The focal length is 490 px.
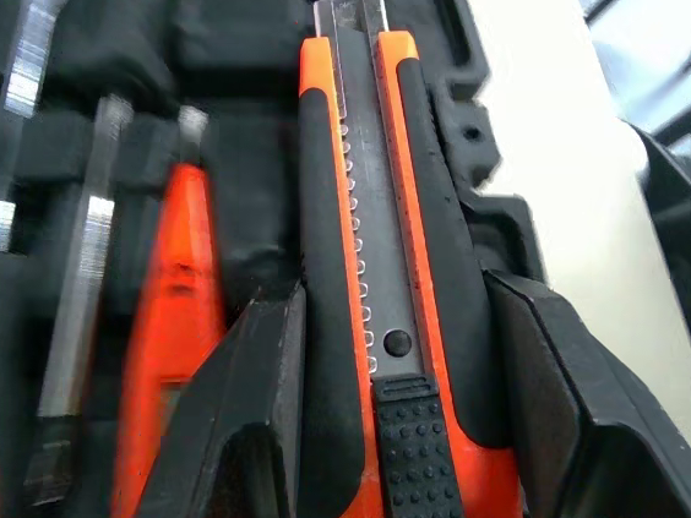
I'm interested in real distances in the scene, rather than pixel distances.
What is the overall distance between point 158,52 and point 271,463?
10.5cm

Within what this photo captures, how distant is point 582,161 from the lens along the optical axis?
0.14 metres

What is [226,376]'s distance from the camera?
6.4 centimetres

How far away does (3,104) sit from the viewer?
10.6cm

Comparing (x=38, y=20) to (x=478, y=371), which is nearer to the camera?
(x=478, y=371)

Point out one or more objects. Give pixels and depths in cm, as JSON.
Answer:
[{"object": "utility knife", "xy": [376, 284], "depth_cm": 9.0}]

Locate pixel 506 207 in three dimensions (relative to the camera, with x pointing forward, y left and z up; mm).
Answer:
(113, -38, 12)

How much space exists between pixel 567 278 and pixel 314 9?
0.330 ft

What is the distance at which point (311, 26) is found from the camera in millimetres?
134

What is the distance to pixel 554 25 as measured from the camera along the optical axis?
17.0cm

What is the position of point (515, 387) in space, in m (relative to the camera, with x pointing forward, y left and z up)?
(0.076, -0.027, -0.021)

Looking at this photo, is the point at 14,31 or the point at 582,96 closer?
the point at 14,31

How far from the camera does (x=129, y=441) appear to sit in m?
0.08

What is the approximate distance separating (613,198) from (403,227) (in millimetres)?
80

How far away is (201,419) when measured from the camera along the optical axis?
0.06m

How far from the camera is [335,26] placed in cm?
11.6

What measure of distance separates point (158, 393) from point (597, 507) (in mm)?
72
